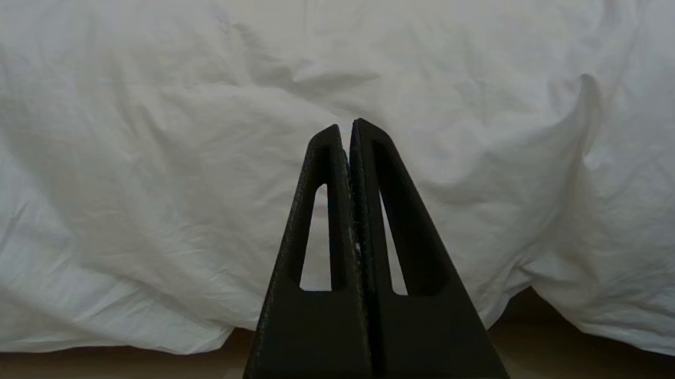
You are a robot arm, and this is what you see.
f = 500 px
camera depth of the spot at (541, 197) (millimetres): 541
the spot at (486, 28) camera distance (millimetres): 521
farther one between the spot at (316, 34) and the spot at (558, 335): spot at (558, 335)
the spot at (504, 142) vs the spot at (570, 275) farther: spot at (570, 275)
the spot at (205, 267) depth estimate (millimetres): 572
